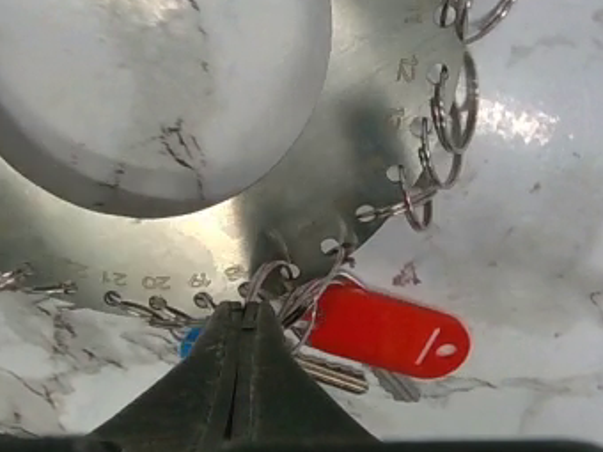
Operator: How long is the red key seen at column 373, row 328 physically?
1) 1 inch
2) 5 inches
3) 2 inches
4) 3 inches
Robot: 3
